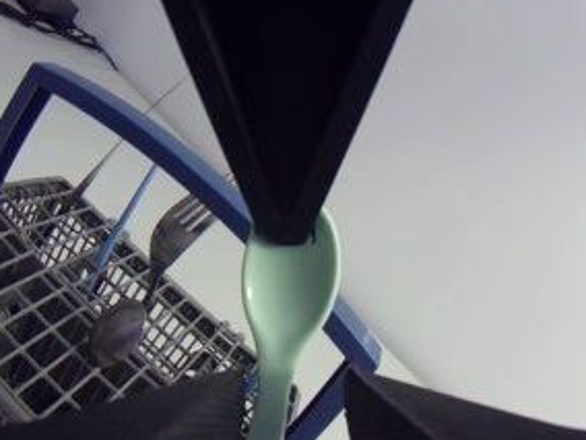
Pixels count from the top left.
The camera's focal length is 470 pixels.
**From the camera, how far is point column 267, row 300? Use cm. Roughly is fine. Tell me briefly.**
Somewhere near 12 cm.

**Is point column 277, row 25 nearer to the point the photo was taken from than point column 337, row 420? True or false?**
true

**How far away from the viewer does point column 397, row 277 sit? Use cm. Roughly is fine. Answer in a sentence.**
The depth is 73 cm.

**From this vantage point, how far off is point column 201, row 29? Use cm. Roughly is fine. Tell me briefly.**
Close to 8 cm.

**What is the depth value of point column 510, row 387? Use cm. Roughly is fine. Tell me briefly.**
Maybe 66 cm.

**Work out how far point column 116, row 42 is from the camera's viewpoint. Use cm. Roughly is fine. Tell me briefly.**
Close to 94 cm.

